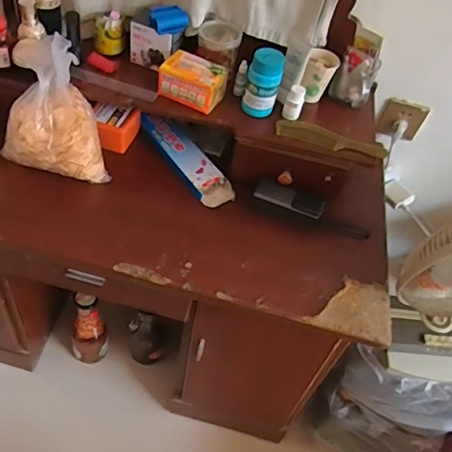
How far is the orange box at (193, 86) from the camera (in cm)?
94.5
